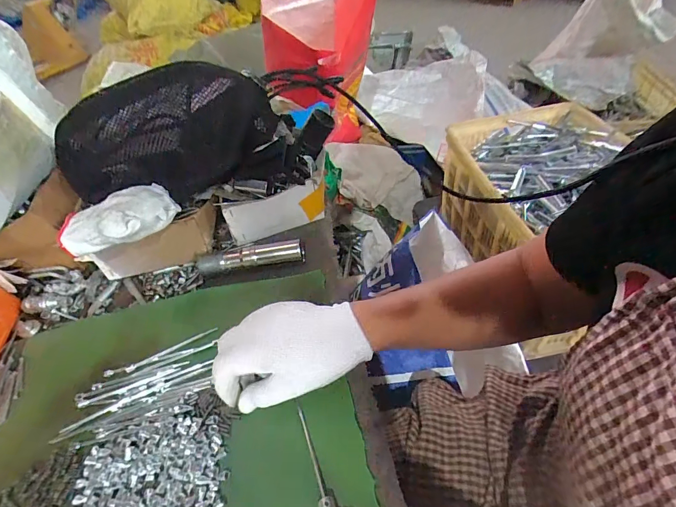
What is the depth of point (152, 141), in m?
0.380
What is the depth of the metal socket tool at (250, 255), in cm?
43.6
